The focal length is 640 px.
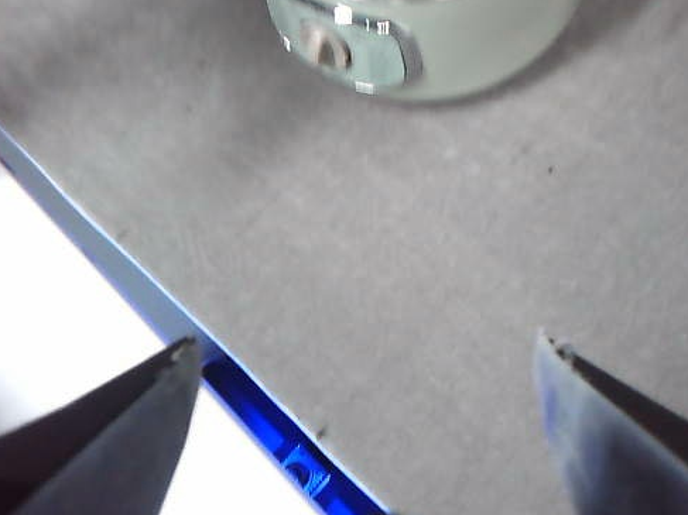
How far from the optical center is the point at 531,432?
1.337 ft

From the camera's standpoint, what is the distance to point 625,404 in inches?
3.96

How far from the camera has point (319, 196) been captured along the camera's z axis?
48.2 cm

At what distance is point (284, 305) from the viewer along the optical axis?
0.461m

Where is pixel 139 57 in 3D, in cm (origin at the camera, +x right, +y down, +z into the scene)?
(-17.4, -17.1, 54.7)

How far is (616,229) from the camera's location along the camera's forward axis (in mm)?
435

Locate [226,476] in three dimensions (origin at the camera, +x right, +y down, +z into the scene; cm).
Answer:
(-7.7, 14.4, 43.3)

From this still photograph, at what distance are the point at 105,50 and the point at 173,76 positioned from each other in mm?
71

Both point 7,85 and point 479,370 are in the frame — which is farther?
point 7,85

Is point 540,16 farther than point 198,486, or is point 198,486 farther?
point 198,486

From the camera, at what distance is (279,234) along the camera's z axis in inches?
18.84

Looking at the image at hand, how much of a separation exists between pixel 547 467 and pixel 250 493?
19.1 centimetres

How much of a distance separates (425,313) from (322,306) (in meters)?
0.073

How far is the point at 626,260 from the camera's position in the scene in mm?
429

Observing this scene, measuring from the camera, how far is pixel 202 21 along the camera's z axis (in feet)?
1.799

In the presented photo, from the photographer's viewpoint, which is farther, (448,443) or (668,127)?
(668,127)

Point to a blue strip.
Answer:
(274,438)

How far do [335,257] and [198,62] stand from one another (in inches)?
8.37

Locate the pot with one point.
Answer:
[438, 27]
